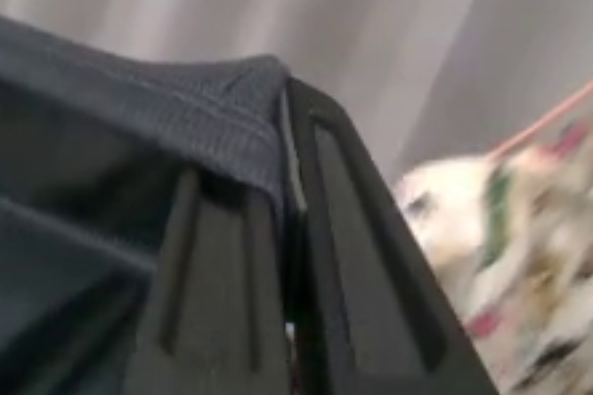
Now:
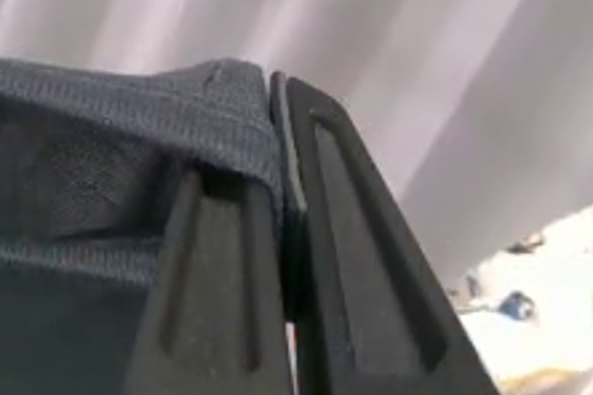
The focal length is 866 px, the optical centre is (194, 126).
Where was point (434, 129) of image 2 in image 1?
[408, 120]
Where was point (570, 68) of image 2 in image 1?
[527, 51]
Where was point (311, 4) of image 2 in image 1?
[285, 13]
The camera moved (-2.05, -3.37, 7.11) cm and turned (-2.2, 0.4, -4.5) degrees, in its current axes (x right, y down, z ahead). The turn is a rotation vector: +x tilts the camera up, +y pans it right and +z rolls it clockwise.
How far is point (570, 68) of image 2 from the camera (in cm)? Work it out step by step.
Same point in image 1: (527, 51)
Lens distortion: small
Corrected for the turn = (527, 51) rotated by (2.2, -0.4, 4.5) degrees = (527, 44)
Shift in x = 527 - 570 = -43 px
Pixels from centre = 527 - 194 = 333 px
Depth = (focal length × move right - pixels from centre × move ahead) / shift = (866 × (-2.05) - 333 × 7.11) / (-43) = (-1775.3 - 2367.63) / (-43) = -4142.93 / (-43) = 96.3 cm
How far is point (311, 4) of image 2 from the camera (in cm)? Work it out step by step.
Same point in image 1: (285, 13)
Lens distortion: small
Corrected for the turn = (285, 13) rotated by (2.2, -0.4, 4.5) degrees = (289, -14)
Shift in x = 289 - 311 = -22 px
Pixels from centre = 289 - 194 = 95 px
Depth = (focal length × move right - pixels from centre × move ahead) / shift = (866 × (-2.05) - 95 × 7.11) / (-22) = (-1775.3 - 675.45) / (-22) = -2450.75 / (-22) = 111.4 cm
